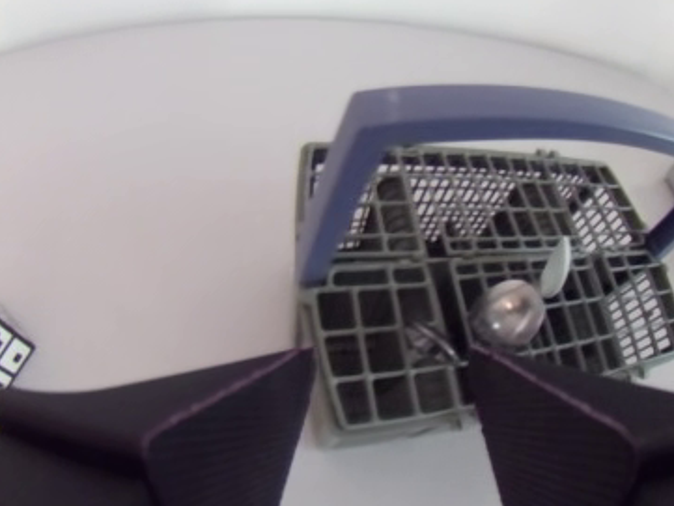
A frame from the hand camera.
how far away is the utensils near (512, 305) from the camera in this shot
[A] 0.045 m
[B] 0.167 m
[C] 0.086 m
[B]
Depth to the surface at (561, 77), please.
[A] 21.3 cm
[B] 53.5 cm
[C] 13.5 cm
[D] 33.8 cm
[B]
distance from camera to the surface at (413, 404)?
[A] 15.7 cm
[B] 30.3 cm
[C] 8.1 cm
[A]
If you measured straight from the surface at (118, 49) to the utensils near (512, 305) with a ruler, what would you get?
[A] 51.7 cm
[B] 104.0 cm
[A]
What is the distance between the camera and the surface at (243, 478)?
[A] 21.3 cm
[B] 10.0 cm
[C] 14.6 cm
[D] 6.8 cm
[D]
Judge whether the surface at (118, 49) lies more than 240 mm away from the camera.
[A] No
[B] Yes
[B]
